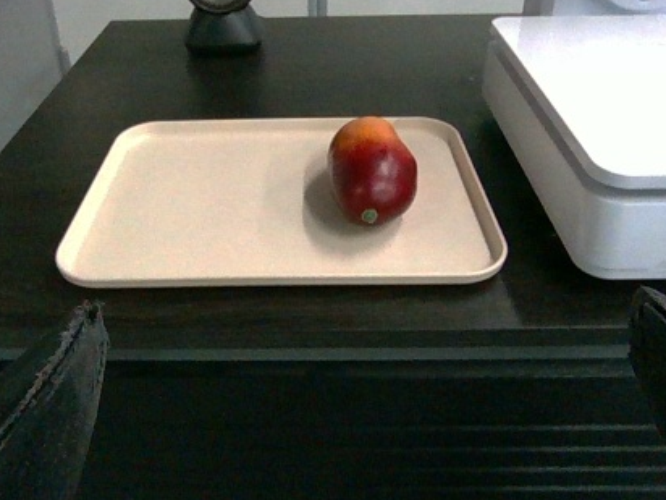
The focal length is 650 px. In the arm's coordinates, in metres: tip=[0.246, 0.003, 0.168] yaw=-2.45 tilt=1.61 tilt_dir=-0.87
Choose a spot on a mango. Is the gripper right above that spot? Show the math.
Mango: pixel (372, 172)
Going straight down, the gripper lands: below the image
Gap right in the image ≈ 0.036 m
Gap up in the image ≈ 0.313 m
Image right, in the arm's axes = (cos(yaw), sin(yaw)) = (cos(-2.45), sin(-2.45)) = (-0.770, -0.638)
Image up, in the arm's axes = (-sin(yaw), cos(yaw)) = (0.638, -0.770)
Move = gap right × image right + gap up × image up = 0.036 × (-0.770, -0.638) + 0.313 × (0.638, -0.770) = (0.172, -0.264) m
New position = tip + move = (0.246, 0.003) + (0.172, -0.264) = (0.418, -0.261) m
Distance to move = √(0.172² + (-0.264)²) = 0.315 m
Lined up (within 0.02 m)? 0.315 ≥ 0.02, so no
